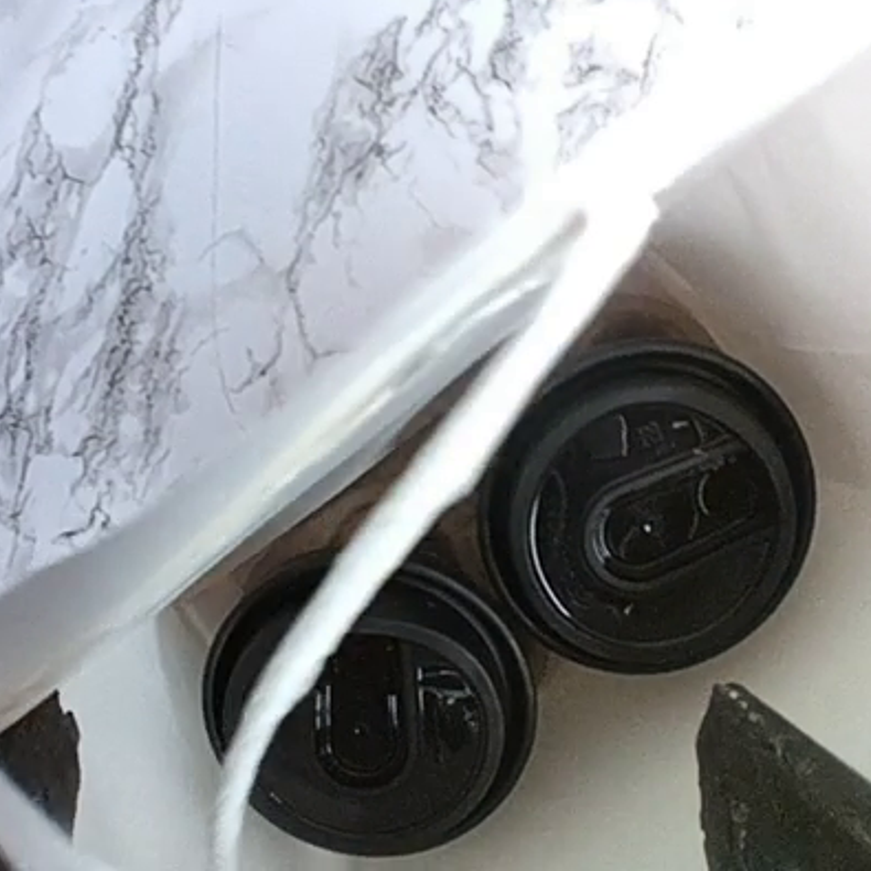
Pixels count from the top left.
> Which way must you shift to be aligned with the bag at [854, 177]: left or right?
right
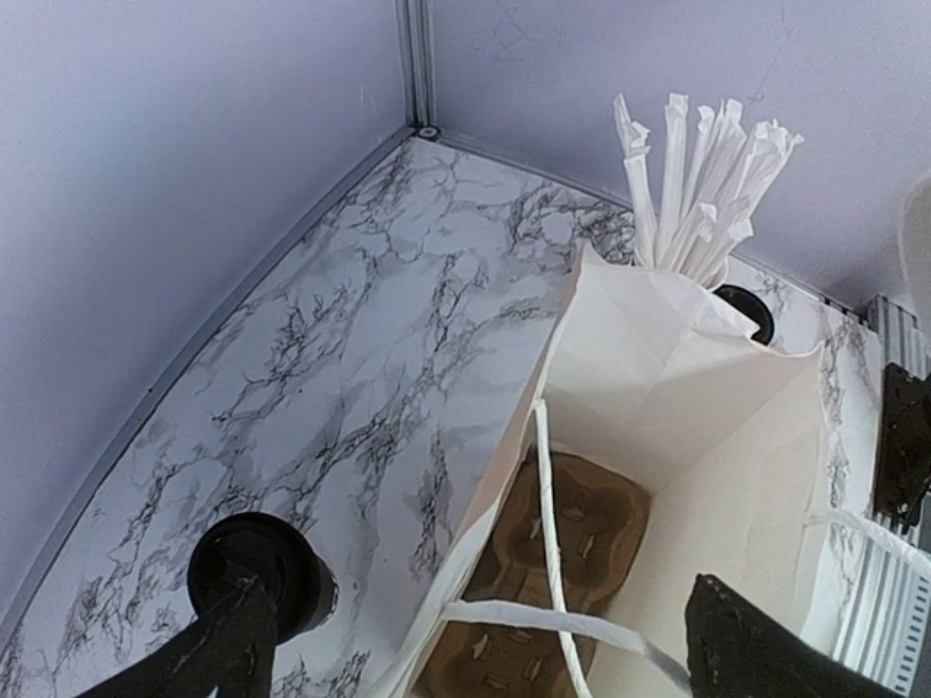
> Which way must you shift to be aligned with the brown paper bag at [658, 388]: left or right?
right
